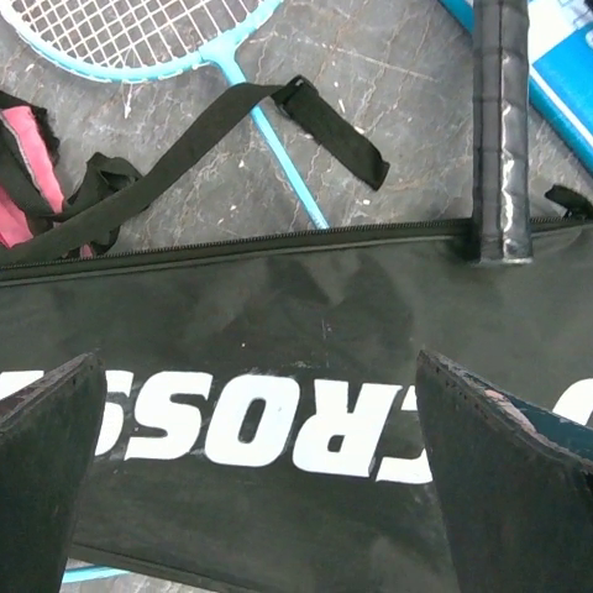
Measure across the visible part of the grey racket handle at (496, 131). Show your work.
True span ≈ 2.4 cm
Edges: (474, 132), (526, 131)
Span in the image = √((526 − 474)² + (132 − 131)²) = 52 px
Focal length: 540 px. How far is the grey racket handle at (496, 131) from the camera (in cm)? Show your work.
Depth = focal length × true span / span in the image = 540 × 2.4 / 52 = 24.9 cm
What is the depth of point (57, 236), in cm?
28.7
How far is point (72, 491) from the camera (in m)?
0.12
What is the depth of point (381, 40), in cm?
31.3
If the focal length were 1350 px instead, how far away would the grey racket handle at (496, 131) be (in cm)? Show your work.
Depth = focal length × true span / span in the image = 1350 × 2.4 / 52 = 62.3 cm
